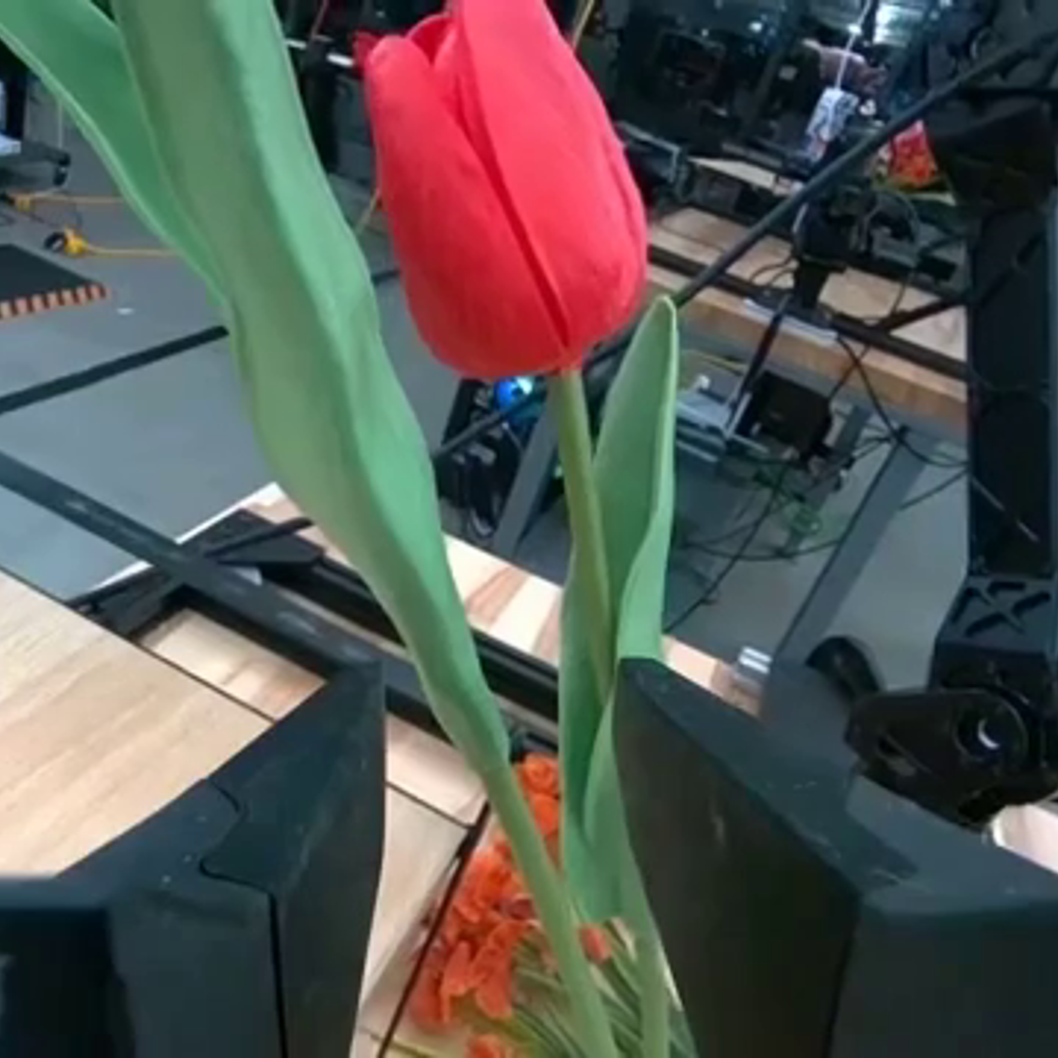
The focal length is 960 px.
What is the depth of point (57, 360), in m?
2.576
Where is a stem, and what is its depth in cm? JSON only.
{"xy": [598, 612], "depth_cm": 13.1}
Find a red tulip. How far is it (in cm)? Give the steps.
Location: (506, 180)
Endpoints: (389, 214), (623, 156)
Size in the image = √((623 − 389)² + (214 − 156)²) = 241 px
Real size ≈ 2.8 cm
Distance = focal length × real size ÷ size in the image = 960 × 2.8 ÷ 241 = 11.2 cm
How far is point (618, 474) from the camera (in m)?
0.134
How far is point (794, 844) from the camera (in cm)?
6.6
